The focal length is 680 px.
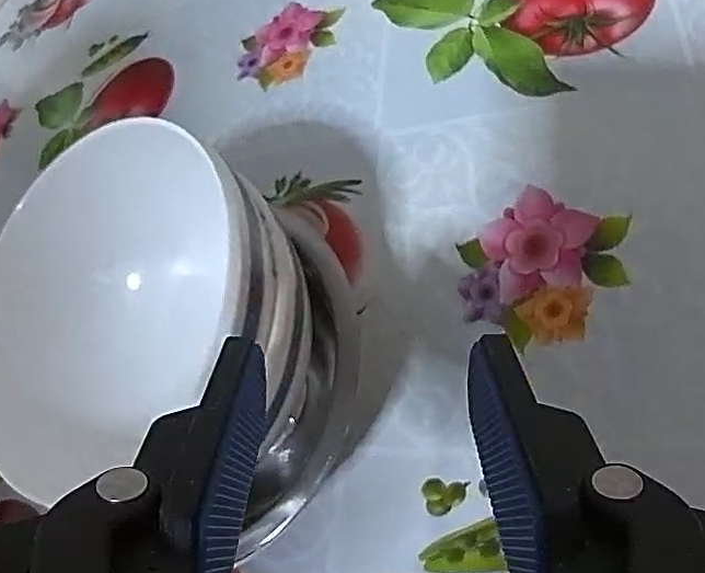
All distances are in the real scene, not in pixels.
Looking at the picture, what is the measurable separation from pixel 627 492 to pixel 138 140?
6.23 inches

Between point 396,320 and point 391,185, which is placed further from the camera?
point 391,185

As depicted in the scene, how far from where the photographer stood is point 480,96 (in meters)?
0.249

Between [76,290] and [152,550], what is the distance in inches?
5.83

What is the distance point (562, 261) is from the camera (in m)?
0.209

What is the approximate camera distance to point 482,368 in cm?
11.2

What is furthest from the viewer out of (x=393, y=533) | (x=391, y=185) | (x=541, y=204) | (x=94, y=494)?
(x=391, y=185)

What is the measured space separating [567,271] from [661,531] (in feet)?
0.473

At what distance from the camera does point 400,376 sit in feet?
0.719

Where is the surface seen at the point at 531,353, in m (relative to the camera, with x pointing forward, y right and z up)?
(0.202, 0.055, -0.022)

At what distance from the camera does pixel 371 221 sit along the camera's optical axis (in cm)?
24.8

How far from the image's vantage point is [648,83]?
0.716ft

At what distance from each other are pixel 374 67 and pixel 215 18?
0.410 ft

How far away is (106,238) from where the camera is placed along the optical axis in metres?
0.203

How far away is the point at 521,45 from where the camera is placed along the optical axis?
0.250 meters

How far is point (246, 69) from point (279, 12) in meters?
0.038

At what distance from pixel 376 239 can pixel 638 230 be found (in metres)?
0.093

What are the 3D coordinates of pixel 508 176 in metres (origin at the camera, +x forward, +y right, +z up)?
(0.230, 0.055, 0.038)

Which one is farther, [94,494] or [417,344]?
[417,344]

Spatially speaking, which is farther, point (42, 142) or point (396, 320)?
point (42, 142)

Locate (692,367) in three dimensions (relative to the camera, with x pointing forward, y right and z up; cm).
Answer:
(17.8, 9.8, -2.6)

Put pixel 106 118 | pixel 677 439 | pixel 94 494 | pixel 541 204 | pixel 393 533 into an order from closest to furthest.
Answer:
pixel 94 494, pixel 677 439, pixel 393 533, pixel 541 204, pixel 106 118

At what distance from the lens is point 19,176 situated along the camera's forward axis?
1.230ft
